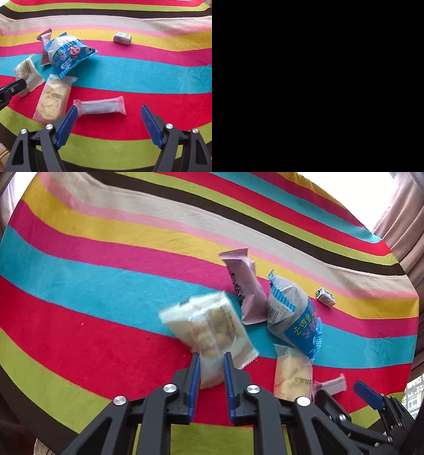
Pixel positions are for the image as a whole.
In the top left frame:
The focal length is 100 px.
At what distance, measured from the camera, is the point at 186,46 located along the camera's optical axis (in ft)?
0.57

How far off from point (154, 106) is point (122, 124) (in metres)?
0.06

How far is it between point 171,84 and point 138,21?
0.21 meters

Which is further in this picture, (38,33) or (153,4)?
(153,4)

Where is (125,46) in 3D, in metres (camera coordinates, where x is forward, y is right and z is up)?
(0.188, 0.039, 0.081)

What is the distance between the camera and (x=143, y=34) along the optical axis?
210mm

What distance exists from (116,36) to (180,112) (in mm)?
186

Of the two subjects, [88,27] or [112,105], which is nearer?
[112,105]

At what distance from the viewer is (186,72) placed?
0.16 meters

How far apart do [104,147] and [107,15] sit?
0.33 meters

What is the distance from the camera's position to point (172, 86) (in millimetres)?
148

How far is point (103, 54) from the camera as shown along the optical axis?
17.6 cm

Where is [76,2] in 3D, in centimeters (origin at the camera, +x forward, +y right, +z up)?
(26.7, -11.9, 31.8)

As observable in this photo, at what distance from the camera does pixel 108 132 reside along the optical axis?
0.391 feet

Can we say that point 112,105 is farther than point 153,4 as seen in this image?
No

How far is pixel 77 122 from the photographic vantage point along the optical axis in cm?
12.4

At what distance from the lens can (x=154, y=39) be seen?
20.3 centimetres
